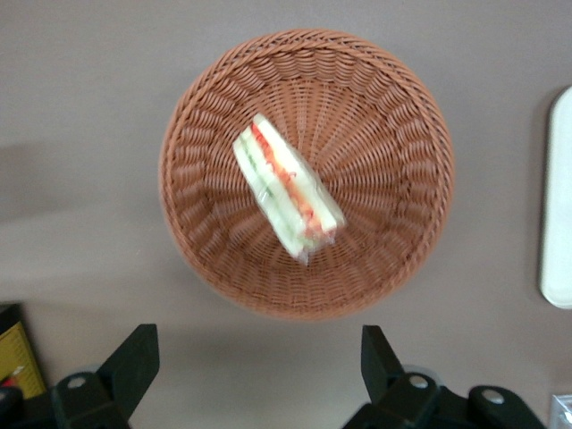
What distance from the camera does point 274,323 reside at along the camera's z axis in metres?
0.452

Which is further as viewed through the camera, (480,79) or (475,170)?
(475,170)

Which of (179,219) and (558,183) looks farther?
(558,183)

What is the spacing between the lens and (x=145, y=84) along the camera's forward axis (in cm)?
37.2

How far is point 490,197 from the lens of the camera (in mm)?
400

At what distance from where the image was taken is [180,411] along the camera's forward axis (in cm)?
49.5

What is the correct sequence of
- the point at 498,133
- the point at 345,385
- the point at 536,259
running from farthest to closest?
the point at 345,385 > the point at 536,259 > the point at 498,133

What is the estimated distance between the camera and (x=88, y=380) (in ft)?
0.350

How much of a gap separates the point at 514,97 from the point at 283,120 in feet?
0.815

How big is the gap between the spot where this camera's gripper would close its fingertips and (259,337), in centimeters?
31.4

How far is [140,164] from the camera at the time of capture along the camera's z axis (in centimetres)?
39.6

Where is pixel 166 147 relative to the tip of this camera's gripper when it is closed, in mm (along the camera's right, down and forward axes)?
(-106, -122, 171)

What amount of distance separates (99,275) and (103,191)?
0.362 ft

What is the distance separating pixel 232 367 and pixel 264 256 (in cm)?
17.6

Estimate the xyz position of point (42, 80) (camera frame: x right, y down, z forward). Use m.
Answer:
(-0.266, -0.150, 0.373)

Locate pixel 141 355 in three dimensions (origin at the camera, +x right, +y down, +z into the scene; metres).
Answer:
(-0.056, 0.052, 0.132)

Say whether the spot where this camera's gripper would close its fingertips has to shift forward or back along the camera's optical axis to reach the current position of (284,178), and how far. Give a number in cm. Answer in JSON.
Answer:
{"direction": "forward", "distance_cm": 14.0}

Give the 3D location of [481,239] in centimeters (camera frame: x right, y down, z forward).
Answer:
(23.2, 2.5, 41.5)

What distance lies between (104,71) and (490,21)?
405 mm

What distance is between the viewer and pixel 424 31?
0.353m

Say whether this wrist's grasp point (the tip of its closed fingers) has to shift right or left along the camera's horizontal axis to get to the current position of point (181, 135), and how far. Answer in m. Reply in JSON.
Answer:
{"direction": "left", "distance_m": 0.092}

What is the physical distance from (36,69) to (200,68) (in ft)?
0.582

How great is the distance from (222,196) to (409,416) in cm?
33.2

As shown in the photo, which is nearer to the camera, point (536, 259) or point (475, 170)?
point (475, 170)

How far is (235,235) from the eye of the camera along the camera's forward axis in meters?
0.404

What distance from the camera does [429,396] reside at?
97 mm

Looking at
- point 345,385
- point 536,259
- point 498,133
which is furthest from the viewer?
point 345,385
